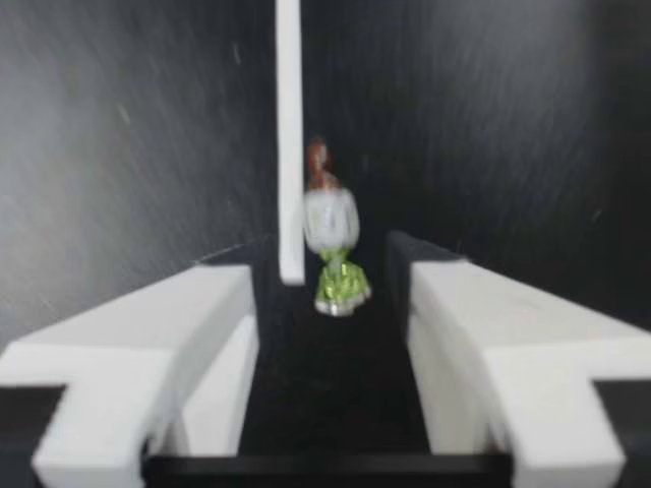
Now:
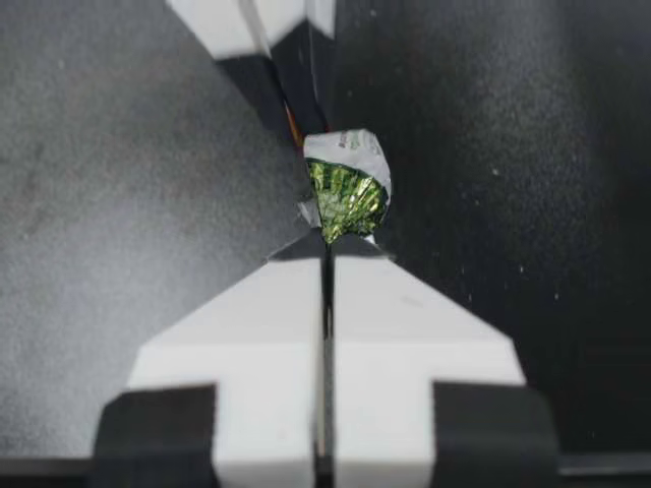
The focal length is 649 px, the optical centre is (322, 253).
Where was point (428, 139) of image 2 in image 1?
out of view
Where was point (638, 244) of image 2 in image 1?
[612, 52]
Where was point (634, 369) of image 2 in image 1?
[574, 194]
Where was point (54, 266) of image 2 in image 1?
out of view
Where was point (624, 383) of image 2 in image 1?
[559, 208]
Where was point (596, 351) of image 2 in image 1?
[537, 166]
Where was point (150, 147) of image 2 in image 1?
out of view
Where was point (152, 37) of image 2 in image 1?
out of view
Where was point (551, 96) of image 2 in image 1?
out of view
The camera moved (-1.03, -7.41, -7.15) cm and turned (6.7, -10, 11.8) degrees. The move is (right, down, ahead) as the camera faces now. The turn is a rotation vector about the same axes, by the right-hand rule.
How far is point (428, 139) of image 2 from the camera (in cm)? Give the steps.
Match in image 1: out of view, so can't triangulate
Depth by eye: about 35.1 cm
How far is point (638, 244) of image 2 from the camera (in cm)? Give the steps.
Match in image 1: (612, 52)
Lens distortion: small
Without the rotation = (612, 52) rotated by (-6.7, 10, -11.8) degrees = (702, 48)
Disparity in y = 48 - 244 = -196 px
Pixels from centre = 48 - 253 = -205 px
Depth = (focal length * move down - pixels from centre * move ahead) / disparity = (649 * (-7.41) - (-205) * (-7.15)) / (-196) = (-4809.09 - 1465.75) / (-196) = -6274.84 / (-196) = 32.0 cm
